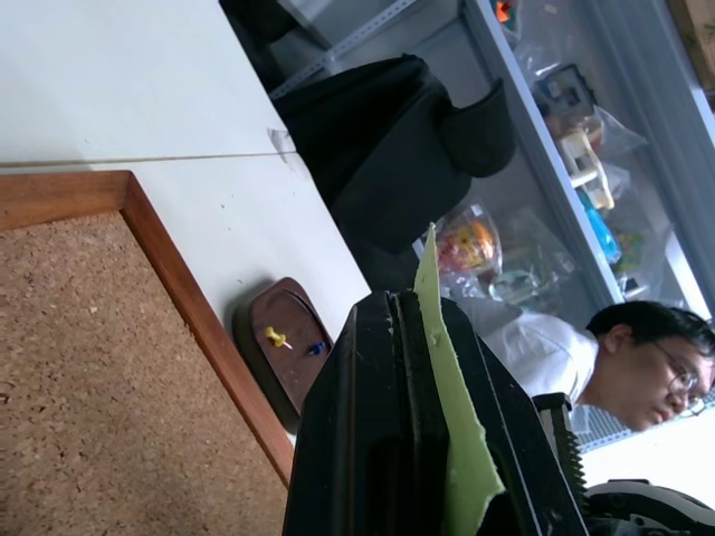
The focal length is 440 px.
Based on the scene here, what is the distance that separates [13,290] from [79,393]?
0.136 feet

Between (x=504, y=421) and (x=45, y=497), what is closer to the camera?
(x=504, y=421)

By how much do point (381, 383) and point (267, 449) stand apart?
197 mm

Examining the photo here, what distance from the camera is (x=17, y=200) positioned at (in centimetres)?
16.0

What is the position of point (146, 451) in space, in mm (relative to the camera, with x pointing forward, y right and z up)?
(168, -82, -71)

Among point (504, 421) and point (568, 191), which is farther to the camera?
point (568, 191)

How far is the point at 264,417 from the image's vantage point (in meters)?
0.245

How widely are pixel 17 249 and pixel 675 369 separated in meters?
1.032

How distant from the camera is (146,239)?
0.711 feet

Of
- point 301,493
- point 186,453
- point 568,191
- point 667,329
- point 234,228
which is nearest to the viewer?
point 301,493

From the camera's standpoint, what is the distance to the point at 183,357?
210mm

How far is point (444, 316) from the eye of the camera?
0.254 ft

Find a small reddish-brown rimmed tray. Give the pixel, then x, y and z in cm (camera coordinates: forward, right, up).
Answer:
(284, 342), at (31.5, -5.3, -5.2)

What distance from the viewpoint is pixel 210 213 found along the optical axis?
0.315 metres

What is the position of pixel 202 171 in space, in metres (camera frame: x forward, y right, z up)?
(0.330, -0.117, 0.074)

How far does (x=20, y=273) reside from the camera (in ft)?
0.497

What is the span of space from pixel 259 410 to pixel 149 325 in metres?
0.080

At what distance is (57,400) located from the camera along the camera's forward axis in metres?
0.146
